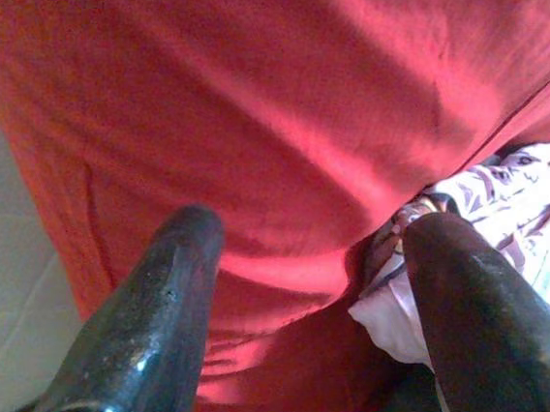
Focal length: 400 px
Give the 3D distance separating the red cloth at (291, 142) and pixel (169, 370). (Unit: cm) Reply in plain English.
Straight line: 10.6 centimeters.

What depth would a depth sensor at the camera report for the red cloth at (291, 142), in cm? Reply in plain English.
About 15.2 centimeters.

depth of the pink sheet at (516, 181)
(Unit: cm) Reply in plain English.
Roughly 42.4 centimeters from the viewpoint.

Where along the depth axis is pixel (39, 104), counting from the camera, in cm? Reply in plain English.
It's 13.5 centimeters away.

From where this photo was taken, how far away is pixel (121, 90), in cm? Reply in plain English.
12.3 centimeters, roughly.

How far from the pink sheet at (516, 181) is pixel (121, 90), in cm? Reply in plain English.
I get 43.4 centimeters.

